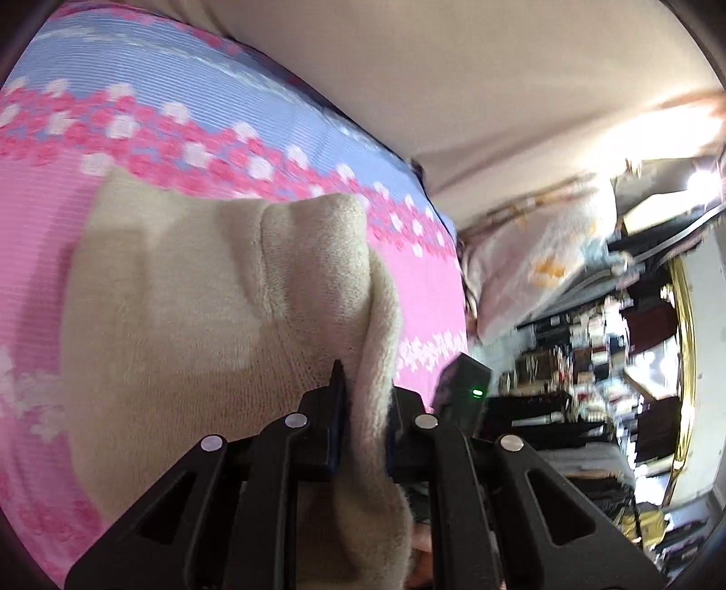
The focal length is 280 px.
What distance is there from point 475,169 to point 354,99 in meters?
0.339

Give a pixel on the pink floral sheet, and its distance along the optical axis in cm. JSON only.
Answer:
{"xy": [149, 132], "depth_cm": 21.1}

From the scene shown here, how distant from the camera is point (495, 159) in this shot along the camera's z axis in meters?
0.553

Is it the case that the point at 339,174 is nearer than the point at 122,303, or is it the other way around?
the point at 122,303

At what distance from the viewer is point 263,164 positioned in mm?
334

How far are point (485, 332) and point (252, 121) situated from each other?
31.94 inches

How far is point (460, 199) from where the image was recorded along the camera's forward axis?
68.9 cm

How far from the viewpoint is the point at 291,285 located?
13.6cm

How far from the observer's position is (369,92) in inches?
15.81

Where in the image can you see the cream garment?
(218, 318)

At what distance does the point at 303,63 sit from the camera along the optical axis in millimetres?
340

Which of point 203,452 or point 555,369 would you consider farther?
point 555,369

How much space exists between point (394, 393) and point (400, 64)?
1.584ft

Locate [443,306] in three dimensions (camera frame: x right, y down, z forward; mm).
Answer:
(196, 20, 649)

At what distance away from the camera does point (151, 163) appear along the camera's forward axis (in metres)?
0.216

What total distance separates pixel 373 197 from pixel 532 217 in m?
0.492

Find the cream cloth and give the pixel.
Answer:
(218, 291)

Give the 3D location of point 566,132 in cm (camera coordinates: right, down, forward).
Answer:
(46.3, -37.5, 41.8)

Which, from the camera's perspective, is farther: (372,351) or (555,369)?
(555,369)

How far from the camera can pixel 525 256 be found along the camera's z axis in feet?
2.258
